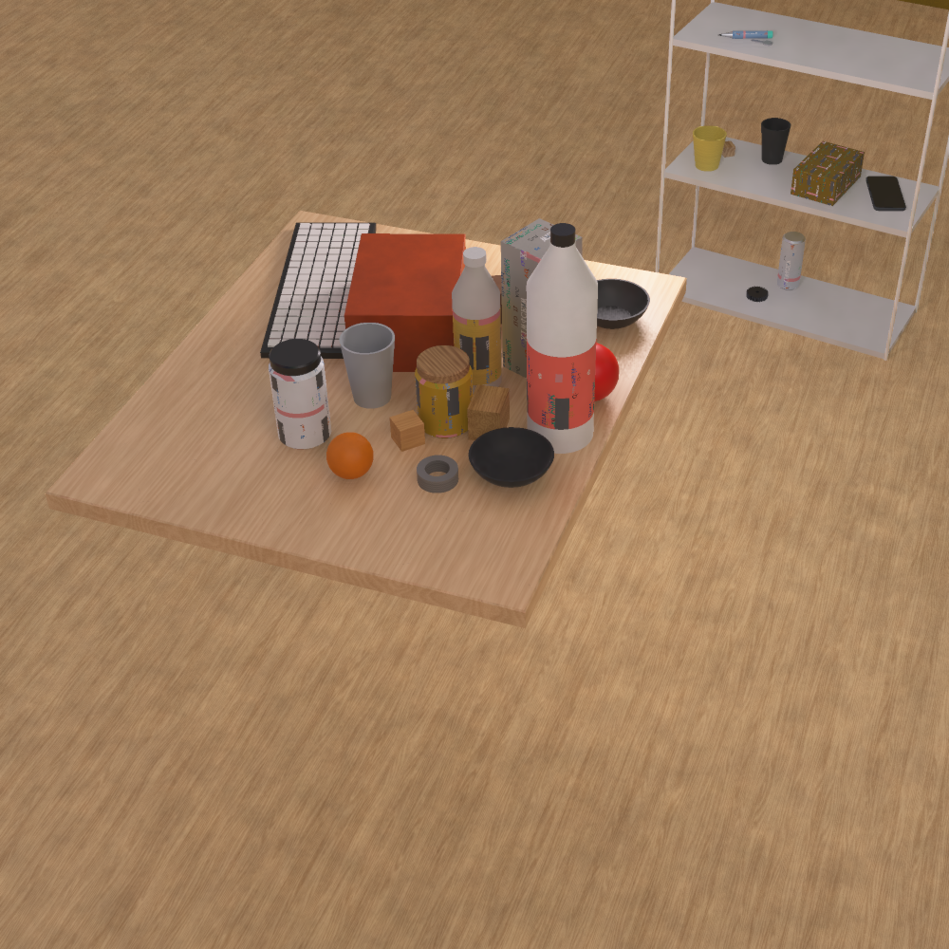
What's the spatial distance between the spot at 611,315 and the jar at 299,394?
1: 0.53 meters 2: 0.78 meters
=> 1: 0.53 meters
Where along the depth axis is the block at 407,430, counting from the camera?
1: 5.75 meters 2: 1.11 meters 3: 3.32 meters 4: 1.92 meters
=> 4: 1.92 meters
Let me check the distance from the spot at 387,400 to the block at 407,430.
1: 0.03 meters 2: 0.07 meters 3: 0.11 meters 4: 0.04 meters
=> 3: 0.11 meters
Depth to the bowl at 620,303, please.
1: 7.64 meters 2: 2.18 meters 3: 4.08 meters 4: 1.16 meters
=> 2: 2.18 meters
dist the bowl at 620,303 to the spot at 194,63?
1: 1.69 meters 2: 2.85 meters 3: 1.01 meters
=> 2: 2.85 meters
Which is closer: the spot at 194,63, the jar at 299,394?
1: the jar at 299,394 2: the spot at 194,63
=> 1: the jar at 299,394
What is the distance between the camera and the spot at 387,400?
1: 0.43 meters 2: 0.93 meters 3: 2.02 meters
=> 3: 2.02 meters
